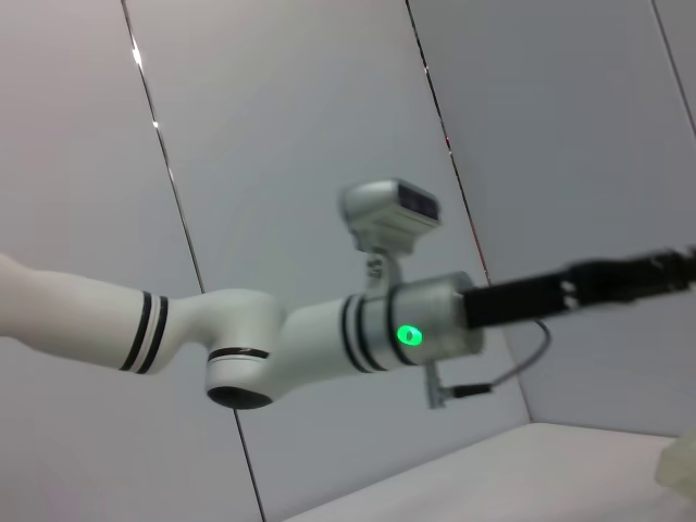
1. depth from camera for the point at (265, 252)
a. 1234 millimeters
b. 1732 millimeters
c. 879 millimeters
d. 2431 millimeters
c
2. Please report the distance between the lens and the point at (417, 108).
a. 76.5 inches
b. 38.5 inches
b
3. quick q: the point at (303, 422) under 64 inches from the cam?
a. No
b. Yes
b
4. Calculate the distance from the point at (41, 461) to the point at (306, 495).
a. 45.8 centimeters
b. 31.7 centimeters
b
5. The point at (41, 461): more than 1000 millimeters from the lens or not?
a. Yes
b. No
b
